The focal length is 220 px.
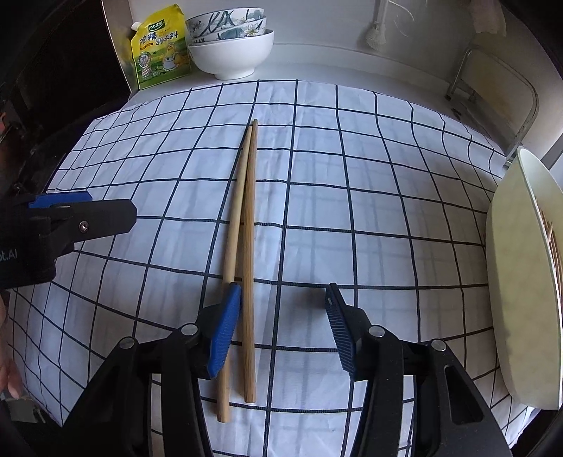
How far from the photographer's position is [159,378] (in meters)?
0.10

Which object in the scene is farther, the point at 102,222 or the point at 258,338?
the point at 258,338

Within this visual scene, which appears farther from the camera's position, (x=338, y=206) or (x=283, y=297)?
(x=338, y=206)

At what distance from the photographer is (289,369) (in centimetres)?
10.6

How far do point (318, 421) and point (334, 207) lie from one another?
142mm

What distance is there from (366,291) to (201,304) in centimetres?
10.2

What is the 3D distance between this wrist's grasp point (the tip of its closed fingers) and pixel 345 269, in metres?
0.04

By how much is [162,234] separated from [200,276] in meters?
0.05

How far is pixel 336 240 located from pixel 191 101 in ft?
0.80

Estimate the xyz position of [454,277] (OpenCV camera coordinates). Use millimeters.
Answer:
(134, 29, 127)

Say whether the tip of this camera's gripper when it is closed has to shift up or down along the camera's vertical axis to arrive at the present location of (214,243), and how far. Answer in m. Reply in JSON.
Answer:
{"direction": "up", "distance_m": 0.034}

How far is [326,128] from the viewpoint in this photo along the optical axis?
0.637 ft

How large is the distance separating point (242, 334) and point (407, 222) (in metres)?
0.14

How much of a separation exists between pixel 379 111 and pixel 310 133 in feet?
0.32

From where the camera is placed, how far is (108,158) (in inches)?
7.47

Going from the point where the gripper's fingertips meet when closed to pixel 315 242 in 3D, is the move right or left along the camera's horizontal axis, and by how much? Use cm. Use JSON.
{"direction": "right", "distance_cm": 2.0}

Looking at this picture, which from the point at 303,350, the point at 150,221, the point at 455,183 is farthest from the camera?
the point at 455,183

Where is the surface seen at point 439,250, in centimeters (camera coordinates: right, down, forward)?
(12.2, 0.8, 13.7)

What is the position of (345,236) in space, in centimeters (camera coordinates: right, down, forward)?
(4.3, -0.2, 14.2)

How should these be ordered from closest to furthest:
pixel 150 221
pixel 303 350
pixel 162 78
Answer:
pixel 303 350
pixel 150 221
pixel 162 78

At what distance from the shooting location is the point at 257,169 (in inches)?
6.61

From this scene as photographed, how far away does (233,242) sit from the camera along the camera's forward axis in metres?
0.14

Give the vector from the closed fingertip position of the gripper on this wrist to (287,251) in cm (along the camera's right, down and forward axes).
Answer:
(0.2, -2.9, 0.8)

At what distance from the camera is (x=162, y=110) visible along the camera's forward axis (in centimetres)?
21.6

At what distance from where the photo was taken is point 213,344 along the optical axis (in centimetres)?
7.2

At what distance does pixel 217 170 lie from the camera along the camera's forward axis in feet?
0.55

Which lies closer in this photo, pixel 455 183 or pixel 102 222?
pixel 102 222
